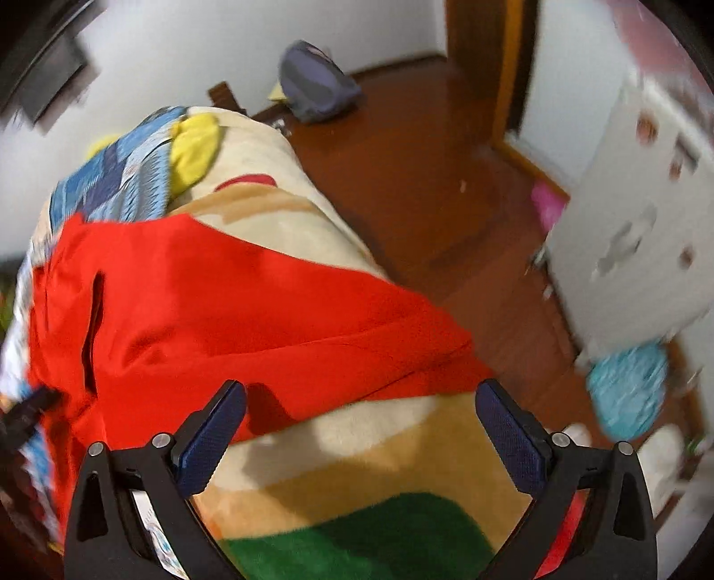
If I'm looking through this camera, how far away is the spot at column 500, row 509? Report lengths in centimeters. 10.3cm
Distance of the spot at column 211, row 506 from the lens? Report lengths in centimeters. 9.9cm
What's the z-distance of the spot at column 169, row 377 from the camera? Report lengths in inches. 4.6in
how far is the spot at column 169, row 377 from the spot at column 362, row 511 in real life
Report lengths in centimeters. 12.0cm
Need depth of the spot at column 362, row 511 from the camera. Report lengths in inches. 4.0in
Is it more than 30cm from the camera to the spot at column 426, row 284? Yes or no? yes
